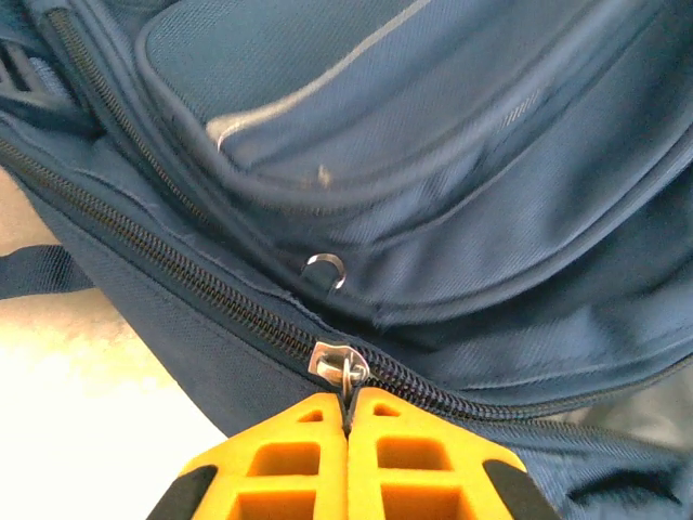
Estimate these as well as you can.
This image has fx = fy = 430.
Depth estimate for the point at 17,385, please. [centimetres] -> 18.3 centimetres.
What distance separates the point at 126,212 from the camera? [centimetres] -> 12.7 centimetres.
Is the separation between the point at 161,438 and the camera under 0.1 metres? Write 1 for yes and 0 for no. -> 0
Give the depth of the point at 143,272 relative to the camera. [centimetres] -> 12.6 centimetres.
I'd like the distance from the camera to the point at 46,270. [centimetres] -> 19.4 centimetres.
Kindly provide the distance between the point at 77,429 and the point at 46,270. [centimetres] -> 7.4 centimetres.
